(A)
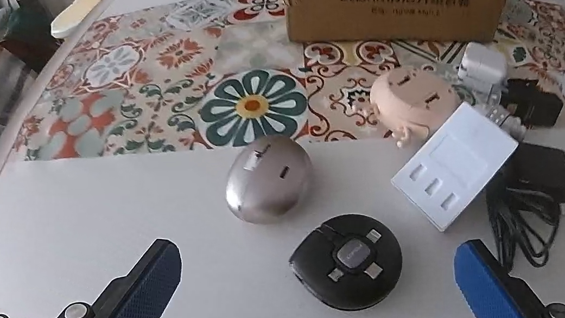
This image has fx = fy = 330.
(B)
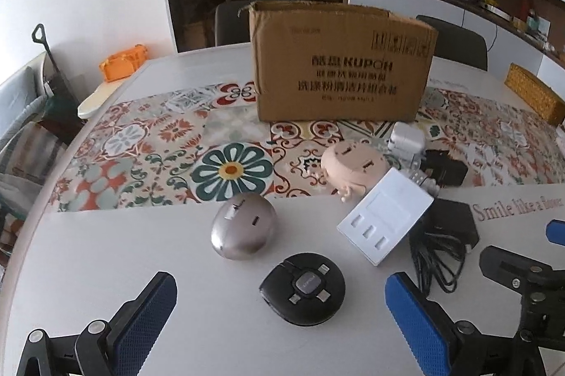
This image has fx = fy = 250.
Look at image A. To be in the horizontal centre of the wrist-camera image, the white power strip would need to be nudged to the left.
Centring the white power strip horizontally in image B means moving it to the left.
